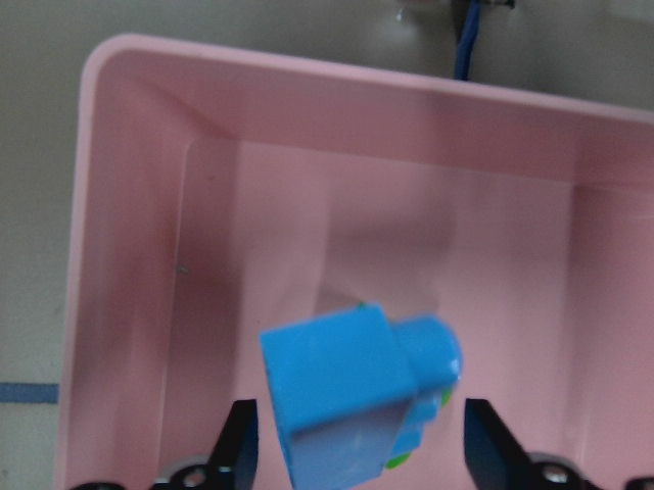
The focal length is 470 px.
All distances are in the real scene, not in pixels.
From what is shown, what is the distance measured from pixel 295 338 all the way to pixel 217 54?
99mm

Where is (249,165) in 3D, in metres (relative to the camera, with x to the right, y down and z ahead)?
(-0.044, -0.045, 0.264)

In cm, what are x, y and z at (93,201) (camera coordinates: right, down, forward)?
(-7.9, -1.5, 15.8)

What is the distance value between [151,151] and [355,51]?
13.1cm

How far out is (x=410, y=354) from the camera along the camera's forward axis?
220 mm

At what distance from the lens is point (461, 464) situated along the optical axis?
0.288 m

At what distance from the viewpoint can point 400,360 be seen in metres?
0.170

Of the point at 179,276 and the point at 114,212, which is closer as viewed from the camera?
the point at 114,212

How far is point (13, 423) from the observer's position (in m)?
0.260

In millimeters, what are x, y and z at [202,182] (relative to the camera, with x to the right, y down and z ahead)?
(-70, -36, 262)

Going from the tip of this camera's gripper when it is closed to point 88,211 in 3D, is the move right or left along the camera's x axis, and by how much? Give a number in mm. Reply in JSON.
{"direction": "left", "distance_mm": 91}

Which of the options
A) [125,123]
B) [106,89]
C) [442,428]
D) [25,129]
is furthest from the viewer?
[442,428]

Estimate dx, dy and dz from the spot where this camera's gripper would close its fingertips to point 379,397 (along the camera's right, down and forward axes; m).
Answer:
(0.005, -0.006, 0.002)

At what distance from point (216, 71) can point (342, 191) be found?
0.121 metres

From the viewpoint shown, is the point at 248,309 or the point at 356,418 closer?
the point at 356,418

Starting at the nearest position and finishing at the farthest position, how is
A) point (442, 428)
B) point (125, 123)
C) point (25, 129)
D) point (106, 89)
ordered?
point (106, 89) → point (125, 123) → point (25, 129) → point (442, 428)

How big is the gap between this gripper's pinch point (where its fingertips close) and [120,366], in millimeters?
106

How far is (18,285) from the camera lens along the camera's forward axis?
0.257 meters

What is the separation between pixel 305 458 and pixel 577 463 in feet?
0.667

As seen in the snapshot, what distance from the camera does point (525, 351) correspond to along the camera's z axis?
288 mm

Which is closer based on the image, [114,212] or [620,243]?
[114,212]

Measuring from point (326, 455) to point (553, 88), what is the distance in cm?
24.4

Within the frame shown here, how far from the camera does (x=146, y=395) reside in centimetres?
23.3

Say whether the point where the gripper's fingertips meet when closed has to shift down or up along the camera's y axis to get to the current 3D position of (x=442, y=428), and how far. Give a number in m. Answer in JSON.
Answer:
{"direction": "down", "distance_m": 0.051}

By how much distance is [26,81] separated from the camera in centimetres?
25.4

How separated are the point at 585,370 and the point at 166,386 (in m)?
0.250

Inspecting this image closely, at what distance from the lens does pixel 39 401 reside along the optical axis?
26.0 centimetres
